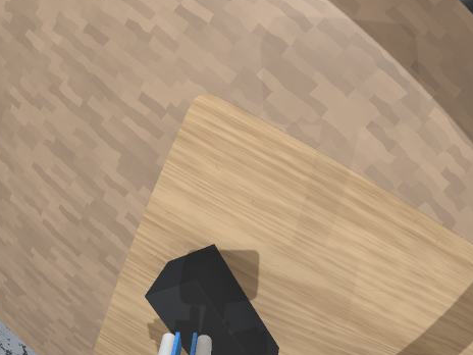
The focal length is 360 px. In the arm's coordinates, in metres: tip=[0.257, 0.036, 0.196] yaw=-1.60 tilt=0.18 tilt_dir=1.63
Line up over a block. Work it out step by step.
Block: at (216, 313)
Going straight down, the gripper lands at: (252, 192)
Offset right in the picture ≈ -0.019 m
Offset up in the picture ≈ -0.085 m
Picture right, in the arm's axes = (cos(yaw), sin(yaw)) = (cos(-1.60), sin(-1.60)) = (-0.029, -1.000)
Picture up, in the arm's axes = (-sin(yaw), cos(yaw)) = (1.000, -0.029)
Move = offset right × picture right + offset up × picture up = -0.019 × (-0.029, -1.000) + (-0.085) × (1.000, -0.029) = (-0.084, 0.021) m
Goal = tip + move = (0.257, 0.036) + (-0.084, 0.021) = (0.173, 0.057) m
Distance to move = √((-0.084)² + 0.021²) = 0.087 m
Lined up to begin with (within 0.02 m)? 0.087 ≥ 0.02, so no
